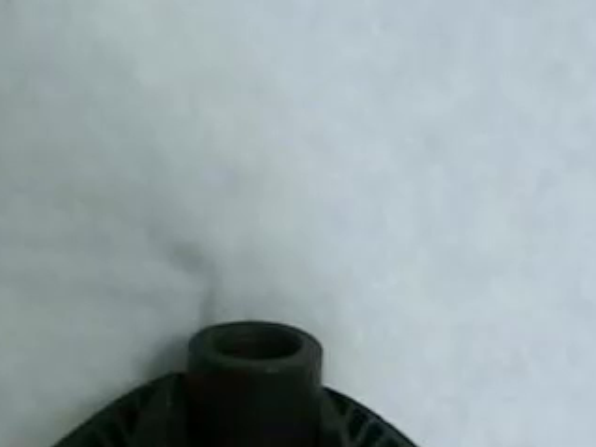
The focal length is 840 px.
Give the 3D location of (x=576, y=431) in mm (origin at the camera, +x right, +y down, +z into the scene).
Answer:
(54, 40, 163)

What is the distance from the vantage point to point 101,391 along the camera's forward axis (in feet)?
0.482

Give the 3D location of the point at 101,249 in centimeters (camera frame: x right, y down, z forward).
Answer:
(-3.4, 0.4, 14.3)

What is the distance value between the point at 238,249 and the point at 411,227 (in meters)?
0.032

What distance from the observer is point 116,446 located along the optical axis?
0.116 m

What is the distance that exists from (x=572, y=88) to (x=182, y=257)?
0.245ft

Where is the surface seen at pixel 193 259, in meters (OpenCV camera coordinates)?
(-0.018, 0.006, 0.148)

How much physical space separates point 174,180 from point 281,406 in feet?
0.148

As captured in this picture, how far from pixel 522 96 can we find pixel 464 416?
0.060 m

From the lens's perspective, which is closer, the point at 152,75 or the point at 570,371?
the point at 152,75

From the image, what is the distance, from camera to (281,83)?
0.146 m

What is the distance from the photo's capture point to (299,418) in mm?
122

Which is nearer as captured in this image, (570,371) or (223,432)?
(223,432)

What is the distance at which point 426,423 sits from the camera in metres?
0.160

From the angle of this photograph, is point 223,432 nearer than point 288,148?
Yes

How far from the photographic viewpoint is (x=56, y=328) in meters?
0.145

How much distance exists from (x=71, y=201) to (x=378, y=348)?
0.063 m

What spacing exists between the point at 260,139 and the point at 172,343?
3.9 centimetres

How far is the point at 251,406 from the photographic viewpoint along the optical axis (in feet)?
0.393

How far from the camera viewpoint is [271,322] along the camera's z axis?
0.450ft

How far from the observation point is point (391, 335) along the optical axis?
0.524 ft
